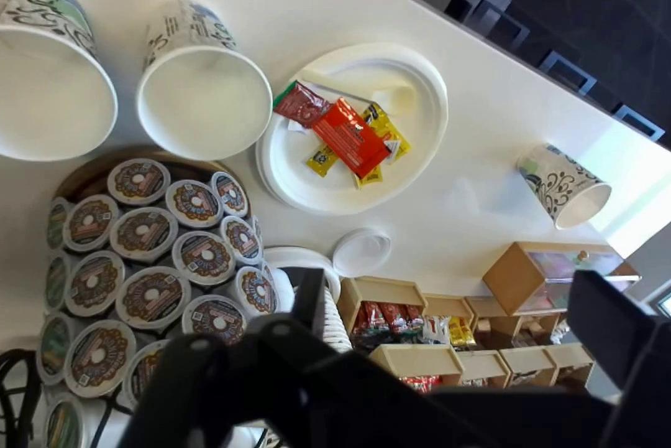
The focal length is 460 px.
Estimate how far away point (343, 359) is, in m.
0.093
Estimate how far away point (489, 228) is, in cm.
78.5
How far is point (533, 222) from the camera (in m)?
0.829
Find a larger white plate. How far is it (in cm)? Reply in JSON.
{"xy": [370, 64], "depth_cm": 45.5}
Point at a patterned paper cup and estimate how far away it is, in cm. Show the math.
Pixel: (572, 193)
Opposite edges: (543, 146), (591, 218)
Apparent size = sqrt((591 - 543)**2 + (218 - 146)**2) = 87 px
Real size ~ 12.1 cm
Distance from the camera = focal length * real size / apparent size = 460 * 12.1 / 87 = 64.0 cm
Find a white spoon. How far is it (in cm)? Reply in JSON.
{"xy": [395, 97], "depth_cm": 50.1}
